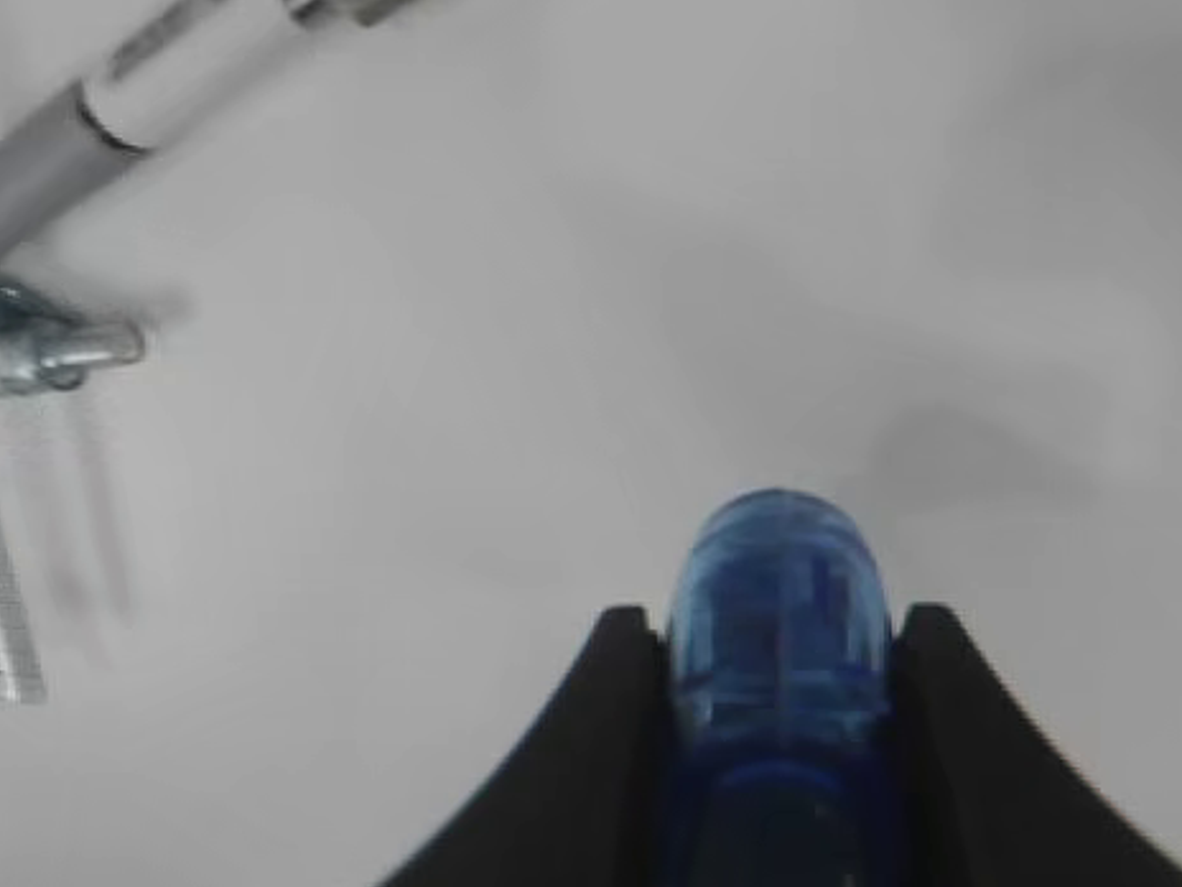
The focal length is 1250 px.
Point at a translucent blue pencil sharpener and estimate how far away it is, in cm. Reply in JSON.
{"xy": [775, 684], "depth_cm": 9.4}
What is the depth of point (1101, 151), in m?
0.148
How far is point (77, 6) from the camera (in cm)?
16.1
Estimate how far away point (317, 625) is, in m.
0.202
